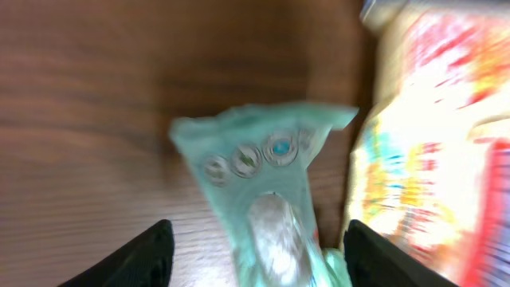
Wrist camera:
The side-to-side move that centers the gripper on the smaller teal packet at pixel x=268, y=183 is 0.6 centimetres to the right.
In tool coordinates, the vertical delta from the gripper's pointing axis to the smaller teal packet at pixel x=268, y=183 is 0.9 centimetres up.
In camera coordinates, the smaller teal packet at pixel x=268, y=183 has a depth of 10.9 centimetres.
